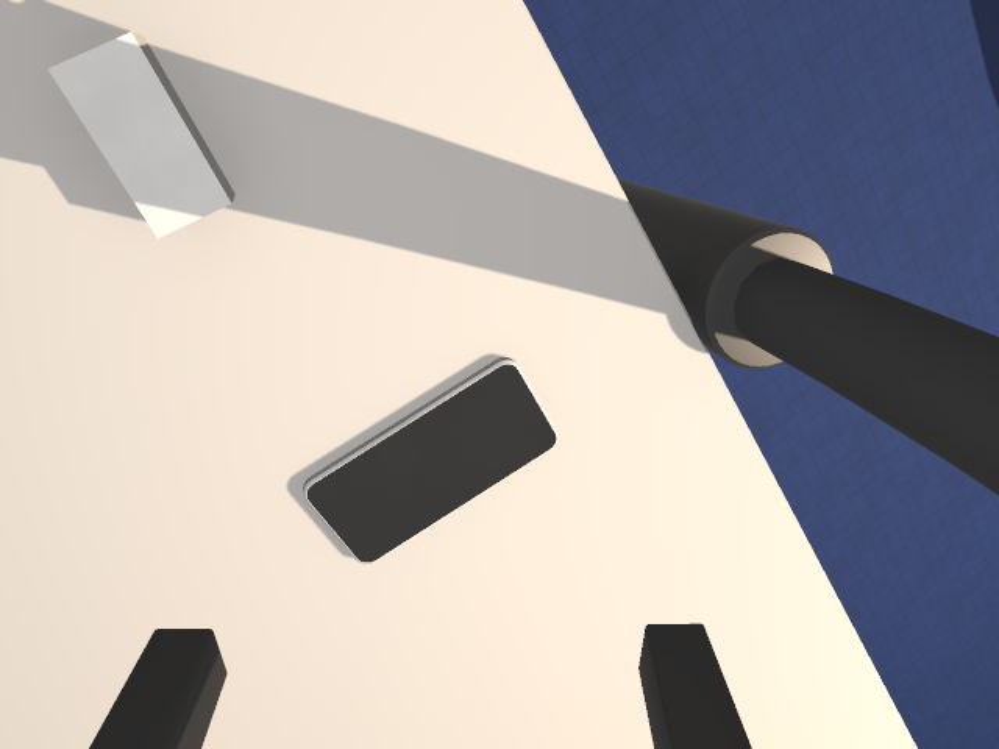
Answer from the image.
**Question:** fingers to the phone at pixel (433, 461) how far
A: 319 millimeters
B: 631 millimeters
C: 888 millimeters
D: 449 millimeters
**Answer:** A

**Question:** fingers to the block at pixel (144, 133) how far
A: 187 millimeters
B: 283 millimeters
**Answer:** B

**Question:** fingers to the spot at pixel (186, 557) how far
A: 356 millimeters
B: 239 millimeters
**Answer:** A

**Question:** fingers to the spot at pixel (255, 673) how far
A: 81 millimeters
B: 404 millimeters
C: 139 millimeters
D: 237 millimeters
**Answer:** B

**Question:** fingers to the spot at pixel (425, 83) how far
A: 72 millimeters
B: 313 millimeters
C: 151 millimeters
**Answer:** B

